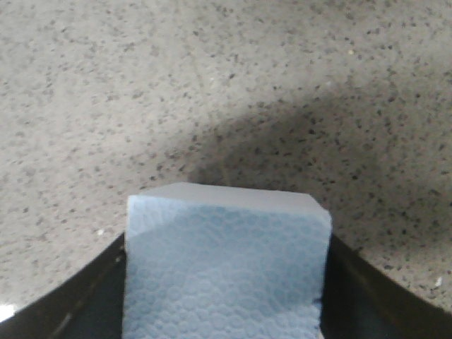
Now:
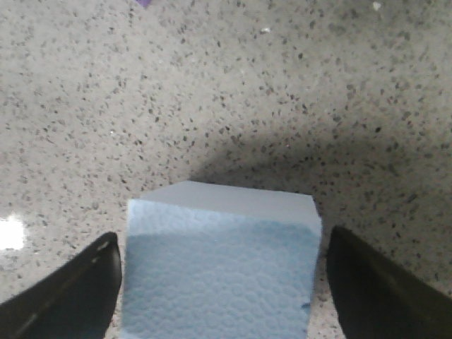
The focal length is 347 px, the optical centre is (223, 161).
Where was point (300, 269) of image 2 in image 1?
moved
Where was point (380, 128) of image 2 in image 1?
[25, 209]
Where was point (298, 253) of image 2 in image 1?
moved
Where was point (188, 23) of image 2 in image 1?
out of view
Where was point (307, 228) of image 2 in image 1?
moved
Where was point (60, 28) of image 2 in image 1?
out of view
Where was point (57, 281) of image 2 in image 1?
on the gripper
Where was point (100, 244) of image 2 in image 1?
on the gripper
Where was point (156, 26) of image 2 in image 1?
out of view
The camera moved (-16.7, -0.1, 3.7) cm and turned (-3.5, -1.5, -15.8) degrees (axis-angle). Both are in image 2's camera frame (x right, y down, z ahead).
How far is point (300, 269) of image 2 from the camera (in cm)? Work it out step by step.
In image 1: it moved, so can't triangulate
Depth by eye ≈ 9.7 cm
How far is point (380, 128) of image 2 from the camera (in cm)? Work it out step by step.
In image 1: (25, 209)
Lens distortion: small
With the camera's turn undone = (25, 209) rotated by (3.5, 1.5, 15.8) degrees = (35, 134)
Shift in x = 35 − 380 = -345 px
Pixels from centre = 35 − 223 = -188 px
Depth = (focal length × move right − pixels from centre × move ahead) / shift = (347 × (-16.7) − (-188) × 3.7) / (-345) = (-5794.9 − (-695.6)) / (-345) = -5099.3 / (-345) = 14.8 cm
